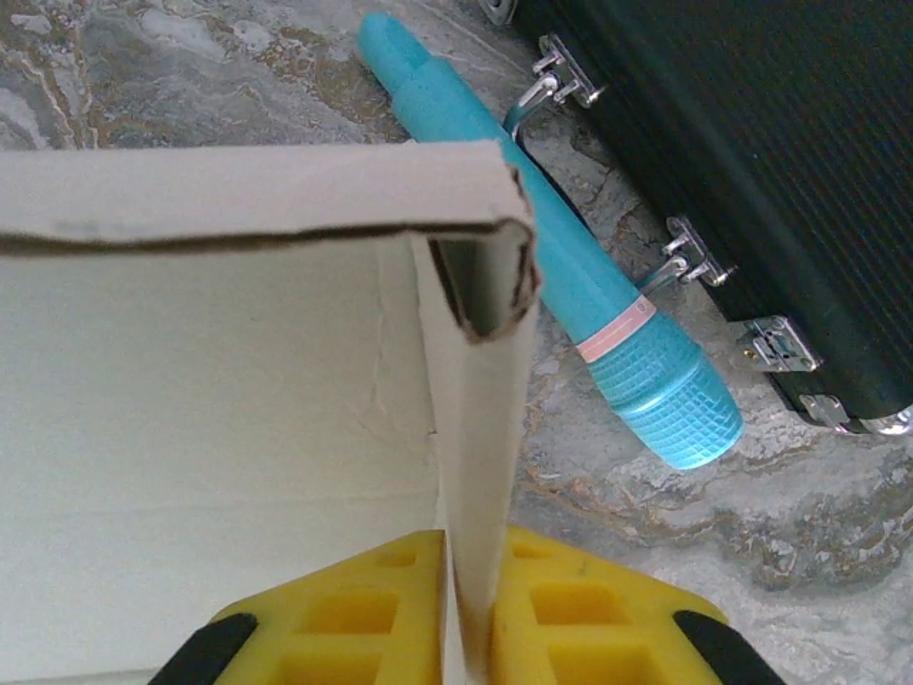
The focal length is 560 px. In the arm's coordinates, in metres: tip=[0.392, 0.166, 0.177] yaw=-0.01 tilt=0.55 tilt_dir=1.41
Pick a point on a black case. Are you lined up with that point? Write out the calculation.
Black case: at (756, 117)
Where the gripper would land: (431, 458)
Offset right in the image ≈ 0.121 m
Offset up in the image ≈ 0.128 m
Image right, in the arm's axes = (cos(yaw), sin(yaw)) = (cos(-0.01), sin(-0.01)) = (1.000, -0.010)
Image up, in the arm's axes = (-sin(yaw), cos(yaw)) = (0.010, 1.000)
Move = offset right × image right + offset up × image up = 0.121 × (1.000, -0.010) + 0.128 × (0.010, 1.000) = (0.122, 0.127) m
Goal = tip + move = (0.392, 0.166) + (0.122, 0.127) = (0.514, 0.293) m
Distance to move = √(0.122² + 0.127²) = 0.176 m
Lined up (within 0.02 m)? 0.176 ≥ 0.02, so no
